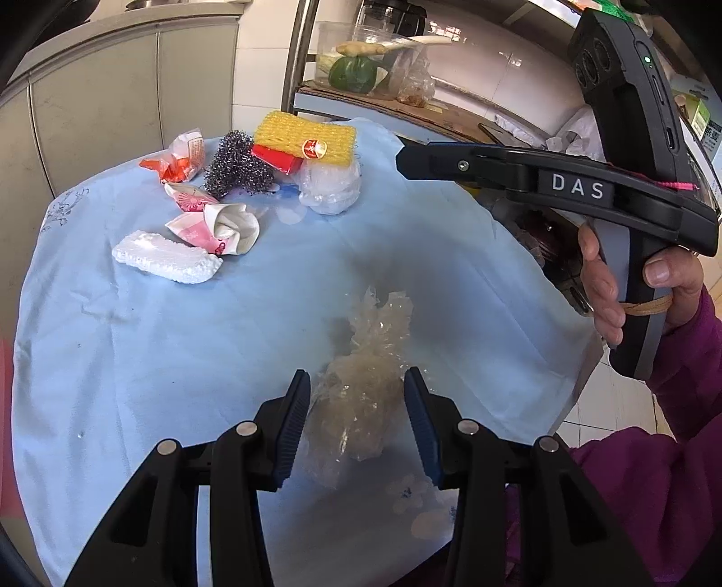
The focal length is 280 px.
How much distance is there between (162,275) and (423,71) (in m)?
0.670

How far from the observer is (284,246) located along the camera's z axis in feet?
0.694

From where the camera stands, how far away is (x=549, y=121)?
58.3 cm

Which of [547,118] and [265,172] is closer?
[265,172]

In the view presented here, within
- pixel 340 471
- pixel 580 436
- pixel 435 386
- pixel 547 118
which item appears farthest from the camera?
pixel 580 436

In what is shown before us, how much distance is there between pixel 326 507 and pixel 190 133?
34.9 centimetres

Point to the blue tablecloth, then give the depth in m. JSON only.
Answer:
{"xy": [180, 352], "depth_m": 0.143}

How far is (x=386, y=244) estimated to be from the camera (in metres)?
0.236

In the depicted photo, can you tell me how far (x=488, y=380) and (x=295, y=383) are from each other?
0.448 feet

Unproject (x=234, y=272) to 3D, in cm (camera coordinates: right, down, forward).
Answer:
(-8.9, -2.4, 18.5)

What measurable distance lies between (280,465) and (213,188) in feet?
0.765

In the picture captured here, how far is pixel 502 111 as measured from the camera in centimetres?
62.3

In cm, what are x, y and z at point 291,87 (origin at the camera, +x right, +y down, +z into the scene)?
(-13.6, -44.2, 42.2)

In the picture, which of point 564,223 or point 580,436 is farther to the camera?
point 580,436

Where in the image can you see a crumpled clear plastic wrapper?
(365, 383)

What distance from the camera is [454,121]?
468 millimetres

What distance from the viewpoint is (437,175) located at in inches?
4.88

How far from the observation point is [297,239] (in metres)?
0.219

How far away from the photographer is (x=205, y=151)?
0.257 m
